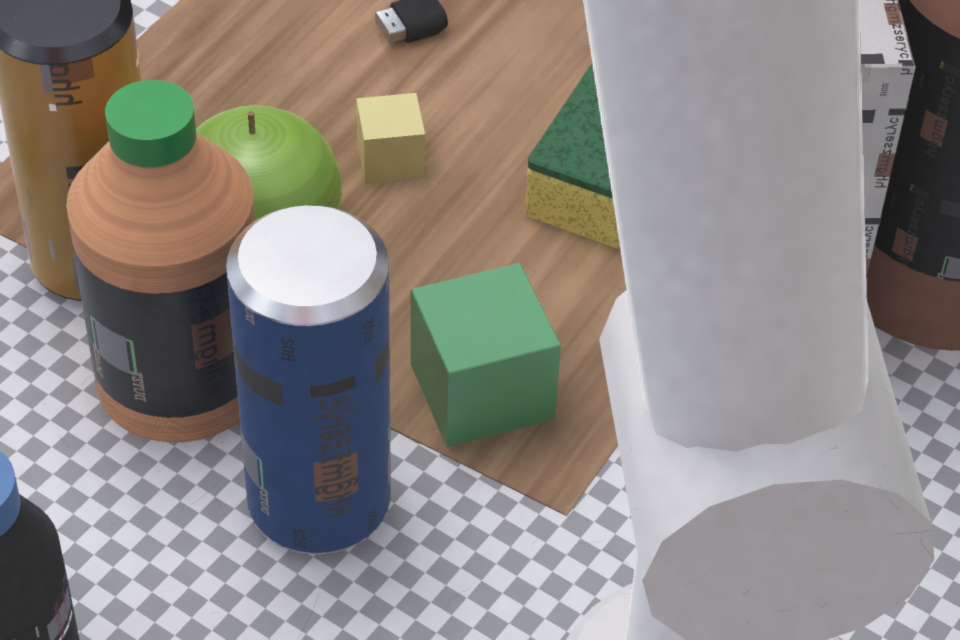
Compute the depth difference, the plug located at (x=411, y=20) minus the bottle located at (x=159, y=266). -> 22.0cm
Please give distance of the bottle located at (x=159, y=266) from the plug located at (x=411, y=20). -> 26.1cm
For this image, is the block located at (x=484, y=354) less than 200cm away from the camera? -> yes
